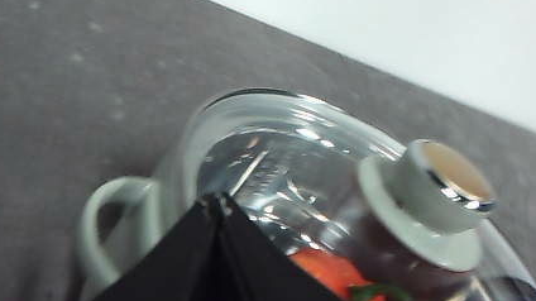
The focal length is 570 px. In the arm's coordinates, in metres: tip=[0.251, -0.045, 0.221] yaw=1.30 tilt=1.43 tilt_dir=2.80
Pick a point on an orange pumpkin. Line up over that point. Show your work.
Orange pumpkin: at (339, 278)
Where the gripper would land: below the picture
Offset right in the picture ≈ 0.147 m
Offset up in the picture ≈ 0.144 m
Picture right, in the arm's axes = (cos(yaw), sin(yaw)) = (cos(1.30), sin(1.30)) = (0.267, 0.964)
Picture up, in the arm's axes = (-sin(yaw), cos(yaw)) = (-0.964, 0.267)
Move = offset right × picture right + offset up × picture up = 0.147 × (0.267, 0.964) + 0.144 × (-0.964, 0.267) = (-0.100, 0.180) m
Target = tip + move = (0.251, -0.045) + (-0.100, 0.180) = (0.151, 0.135) m
Length of the move = √((-0.100)² + 0.180²) = 0.206 m
Lined up to begin with (within 0.02 m)? 0.206 ≥ 0.02, so no
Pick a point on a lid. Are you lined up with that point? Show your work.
Lid: at (307, 171)
Where the gripper would land: below the picture
Offset right in the picture ≈ 0.119 m
Offset up in the picture ≈ 0.202 m
Picture right, in the arm's axes = (cos(yaw), sin(yaw)) = (cos(1.30), sin(1.30)) = (0.267, 0.964)
Picture up, in the arm's axes = (-sin(yaw), cos(yaw)) = (-0.964, 0.267)
Move = offset right × picture right + offset up × picture up = 0.119 × (0.267, 0.964) + 0.202 × (-0.964, 0.267) = (-0.163, 0.169) m
Target = tip + move = (0.251, -0.045) + (-0.163, 0.169) = (0.088, 0.124) m
Length of the move = √((-0.163)² + 0.169²) = 0.235 m
Lined up (within 0.02 m)? 0.235 ≥ 0.02, so no
